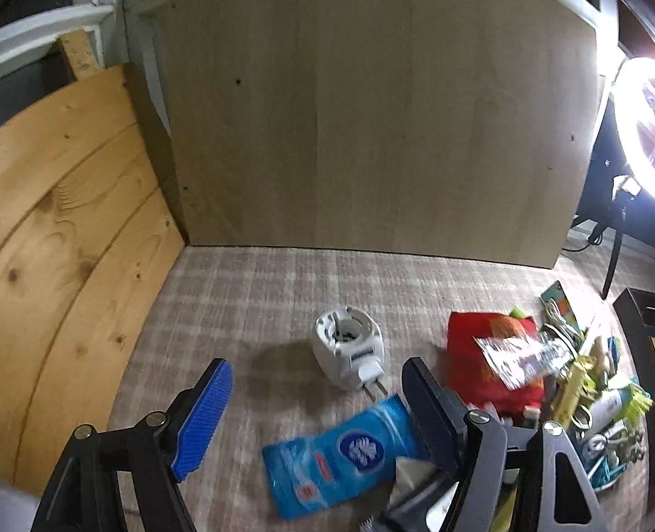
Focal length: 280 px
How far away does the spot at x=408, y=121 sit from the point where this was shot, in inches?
10.0 inches

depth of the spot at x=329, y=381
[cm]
23.4 centimetres

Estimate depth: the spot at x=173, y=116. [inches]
10.1 inches

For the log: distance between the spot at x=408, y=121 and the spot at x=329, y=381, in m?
0.269 metres

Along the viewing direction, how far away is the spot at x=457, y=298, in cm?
30.0 centimetres

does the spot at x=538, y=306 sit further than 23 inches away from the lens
no

